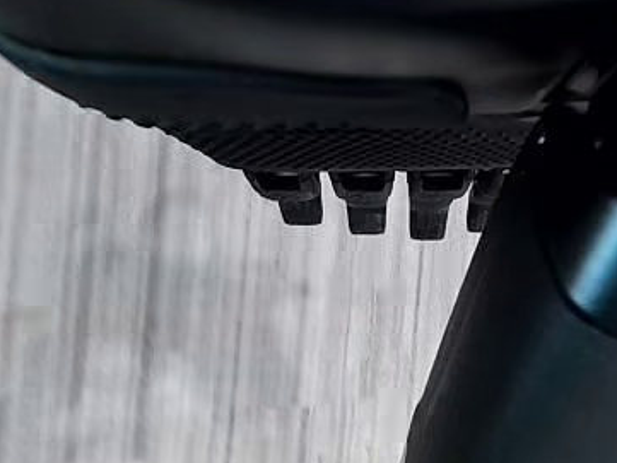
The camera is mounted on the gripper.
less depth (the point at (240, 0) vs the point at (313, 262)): the point at (240, 0)
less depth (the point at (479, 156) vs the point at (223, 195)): the point at (479, 156)
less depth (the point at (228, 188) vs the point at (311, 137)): the point at (311, 137)
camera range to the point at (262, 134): 87 mm
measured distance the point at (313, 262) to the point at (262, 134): 620 mm
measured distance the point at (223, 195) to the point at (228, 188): 10 mm
